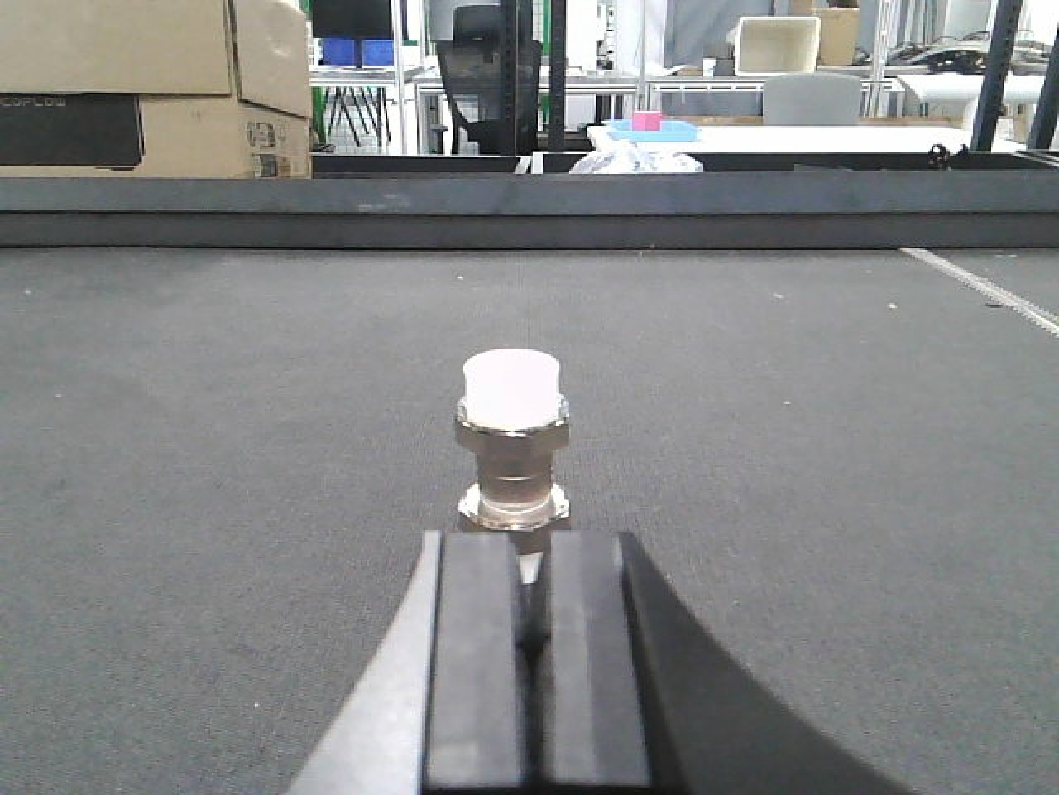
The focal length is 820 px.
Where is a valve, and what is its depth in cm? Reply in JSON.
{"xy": [512, 446], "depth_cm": 31.3}
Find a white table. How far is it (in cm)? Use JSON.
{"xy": [795, 136], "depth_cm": 224.6}
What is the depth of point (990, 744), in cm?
27.6
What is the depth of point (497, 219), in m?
0.94
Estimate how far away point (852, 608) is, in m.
0.34
